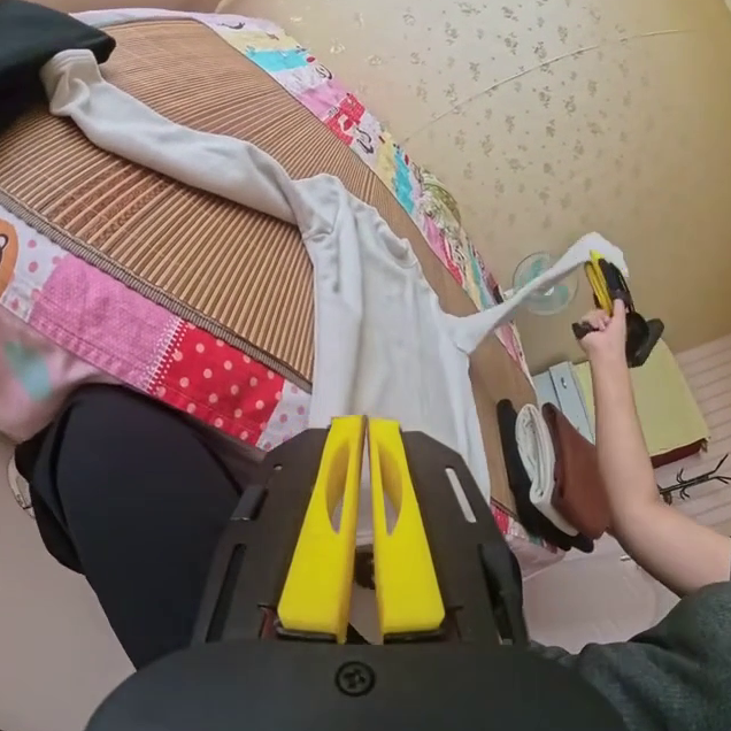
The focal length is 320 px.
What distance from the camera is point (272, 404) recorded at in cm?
29.9

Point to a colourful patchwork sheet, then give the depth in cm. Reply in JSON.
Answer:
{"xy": [102, 305], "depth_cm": 20.9}

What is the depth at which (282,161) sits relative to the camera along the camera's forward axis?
499 mm

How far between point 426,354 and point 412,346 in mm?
53

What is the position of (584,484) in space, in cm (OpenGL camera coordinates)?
(61.1, -30.4, -73.2)

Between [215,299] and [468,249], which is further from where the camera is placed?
[468,249]

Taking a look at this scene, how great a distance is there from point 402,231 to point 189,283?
662 mm

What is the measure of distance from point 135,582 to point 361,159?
1.000 metres

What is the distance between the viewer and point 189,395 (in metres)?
0.250

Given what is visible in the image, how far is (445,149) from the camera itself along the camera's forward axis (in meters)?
1.350

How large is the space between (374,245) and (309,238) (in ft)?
0.466

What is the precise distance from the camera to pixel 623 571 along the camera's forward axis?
1504 millimetres

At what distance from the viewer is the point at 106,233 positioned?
0.222m

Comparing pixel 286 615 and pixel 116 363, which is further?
pixel 116 363

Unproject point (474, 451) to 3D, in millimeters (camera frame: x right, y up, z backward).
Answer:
(211, -160, -589)

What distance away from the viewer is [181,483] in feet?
0.753

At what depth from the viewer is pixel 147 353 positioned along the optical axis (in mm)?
229

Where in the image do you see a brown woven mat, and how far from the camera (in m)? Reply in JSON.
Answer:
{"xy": [193, 195], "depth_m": 0.323}
